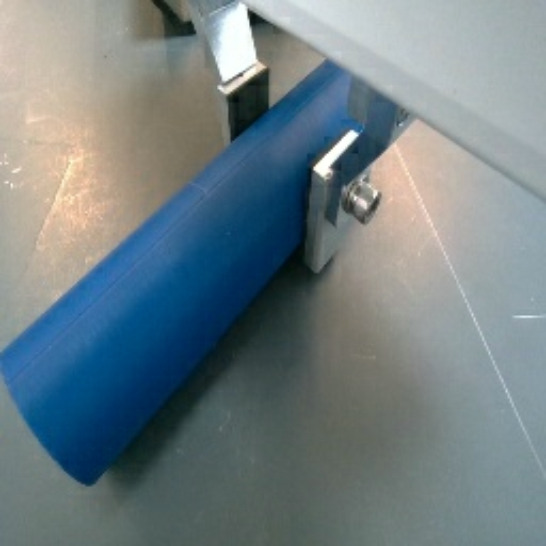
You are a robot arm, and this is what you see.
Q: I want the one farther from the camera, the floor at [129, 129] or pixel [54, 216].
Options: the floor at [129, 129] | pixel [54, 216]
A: the floor at [129, 129]
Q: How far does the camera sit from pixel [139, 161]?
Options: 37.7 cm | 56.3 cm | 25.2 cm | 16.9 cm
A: 16.9 cm
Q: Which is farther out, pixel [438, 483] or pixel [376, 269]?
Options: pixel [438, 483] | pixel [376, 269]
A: pixel [376, 269]
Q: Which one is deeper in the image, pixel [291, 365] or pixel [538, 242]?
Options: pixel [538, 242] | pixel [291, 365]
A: pixel [538, 242]
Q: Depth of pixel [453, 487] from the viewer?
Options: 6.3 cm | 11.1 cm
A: 11.1 cm
